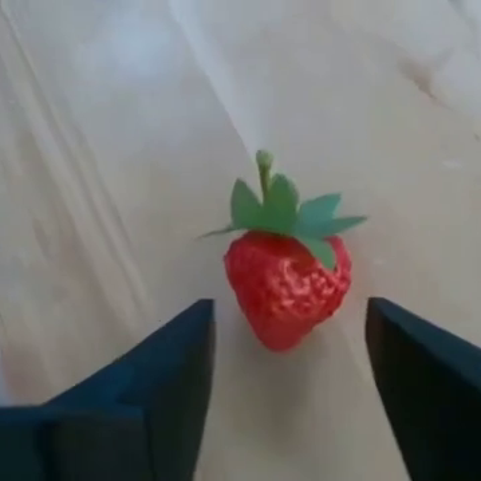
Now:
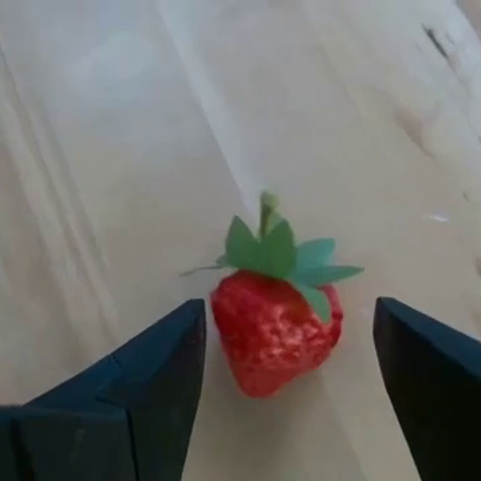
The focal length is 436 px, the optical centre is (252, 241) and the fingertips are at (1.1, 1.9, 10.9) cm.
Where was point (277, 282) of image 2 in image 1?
[284, 239]
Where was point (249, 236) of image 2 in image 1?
[252, 197]
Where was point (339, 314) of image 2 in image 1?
[347, 263]
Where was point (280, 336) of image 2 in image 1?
[289, 288]
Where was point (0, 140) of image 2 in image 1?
[26, 130]
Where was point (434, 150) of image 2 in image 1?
[443, 97]
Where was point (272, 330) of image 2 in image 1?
[281, 283]
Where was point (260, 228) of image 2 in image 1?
[261, 188]
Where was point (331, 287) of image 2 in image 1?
[337, 237]
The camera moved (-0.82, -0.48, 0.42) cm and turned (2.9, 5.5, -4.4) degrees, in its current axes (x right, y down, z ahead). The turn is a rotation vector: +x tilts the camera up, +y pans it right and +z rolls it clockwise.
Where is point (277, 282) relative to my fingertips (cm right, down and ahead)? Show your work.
In image 1: (284, 239)
Lens distortion: small
Without the rotation = (284, 239) rotated by (-2.9, -5.5, 4.4) degrees = (241, 262)
Shift in x = 241 - 277 = -36 px
Pixels from centre = 241 - 252 = -11 px
Depth = (focal length * move right - pixels from centre * move ahead) / shift = (436 * (-0.82) - (-11) * 0.42) / (-36) = (-357.52 - (-4.62)) / (-36) = -352.9 / (-36) = 9.8 cm
Right of the camera = (x - centre x) * depth / focal length = (277 - 252) * 9.8 / 436 = 0.6 cm
Down from the camera = (y - centre y) * depth / focal length = (282 - 241) * 9.8 / 436 = 0.9 cm
Offset = (right, down, depth) - fingertips = (0.6, 0.9, 9.8) - (1.1, 1.9, 10.9) = (-0.5, -1.0, -1.1) cm
Would the fingertips close on that exact spot? maybe
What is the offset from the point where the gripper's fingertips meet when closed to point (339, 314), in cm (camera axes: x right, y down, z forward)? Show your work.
In image 1: (347, 263)
Lens distortion: small
Without the rotation = (347, 263) rotated by (-2.9, -5.5, 4.4) degrees = (301, 290)
Shift in x = 301 - 339 = -38 px
Pixels from centre = 301 - 252 = 49 px
Depth = (focal length * move right - pixels from centre * move ahead) / shift = (436 * (-0.82) - 49 * 0.42) / (-38) = (-357.52 - 20.58) / (-38) = -378.1 / (-38) = 10.0 cm
Right of the camera = (x - centre x) * depth / focal length = (339 - 252) * 10.0 / 436 = 2.0 cm
Down from the camera = (y - centre y) * depth / focal length = (314 - 241) * 10.0 / 436 = 1.7 cm
Offset = (right, down, depth) - fingertips = (2.0, 1.7, 10.0) - (1.1, 1.9, 10.9) = (0.9, -0.2, -0.9) cm
Would the fingertips close on that exact spot? yes
